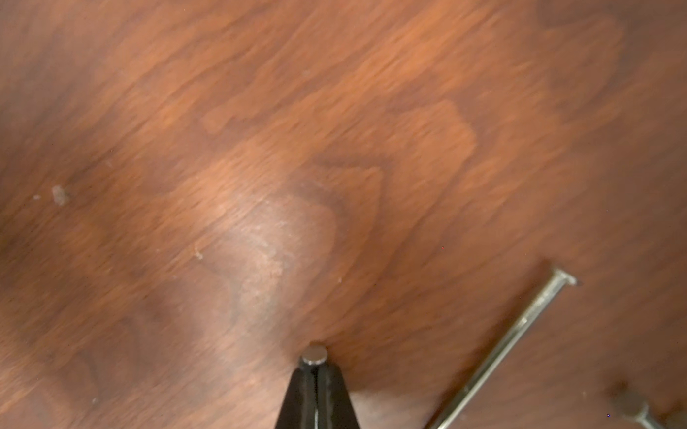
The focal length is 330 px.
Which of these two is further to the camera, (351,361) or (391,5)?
(351,361)

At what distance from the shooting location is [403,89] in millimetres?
74

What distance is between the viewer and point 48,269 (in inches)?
3.63

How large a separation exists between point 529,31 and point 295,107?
5.1 centimetres

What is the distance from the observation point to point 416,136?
76 mm

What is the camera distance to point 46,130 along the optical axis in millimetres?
81

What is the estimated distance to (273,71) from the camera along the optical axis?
0.074 meters

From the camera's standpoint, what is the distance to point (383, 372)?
93 mm

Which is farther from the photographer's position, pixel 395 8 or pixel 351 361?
pixel 351 361

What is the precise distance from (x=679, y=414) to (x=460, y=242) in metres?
0.068

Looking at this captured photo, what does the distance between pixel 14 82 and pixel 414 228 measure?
4.23 inches

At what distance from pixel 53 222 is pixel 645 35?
0.147m

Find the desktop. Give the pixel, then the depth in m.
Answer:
(219,88), 0.076 m

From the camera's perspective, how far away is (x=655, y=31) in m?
0.069

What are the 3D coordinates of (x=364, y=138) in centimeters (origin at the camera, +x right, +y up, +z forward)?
(0.5, 1.7, 7.7)

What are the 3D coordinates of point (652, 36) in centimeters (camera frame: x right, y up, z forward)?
(6.1, 3.3, 6.9)

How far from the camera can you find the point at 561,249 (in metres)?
0.081
